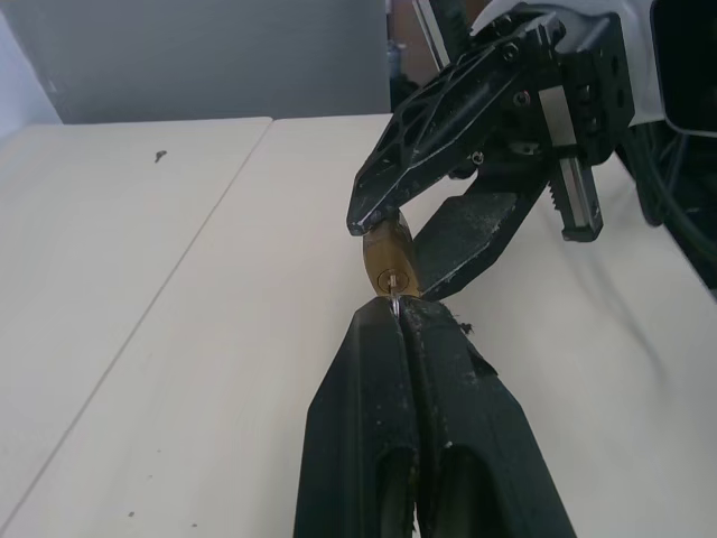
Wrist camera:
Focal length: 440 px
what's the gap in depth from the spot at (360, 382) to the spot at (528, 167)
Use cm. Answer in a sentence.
The depth of the spot at (528, 167) minus the depth of the spot at (360, 382) comes out to 7.9 cm.
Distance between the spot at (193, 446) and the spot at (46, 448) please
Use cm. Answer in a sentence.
Between the spot at (193, 446) and the spot at (46, 448), the distance is 8.3 cm.
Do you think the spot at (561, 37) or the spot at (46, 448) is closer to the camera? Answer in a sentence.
In the depth comparison of the spot at (561, 37) and the spot at (46, 448), the closer one is the spot at (561, 37).
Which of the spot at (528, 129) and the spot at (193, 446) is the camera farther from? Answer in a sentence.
Seen from the camera, of the spot at (528, 129) and the spot at (193, 446) the further one is the spot at (193, 446).
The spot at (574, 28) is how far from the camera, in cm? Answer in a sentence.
The distance from the camera to the spot at (574, 28) comes out to 12.4 cm.
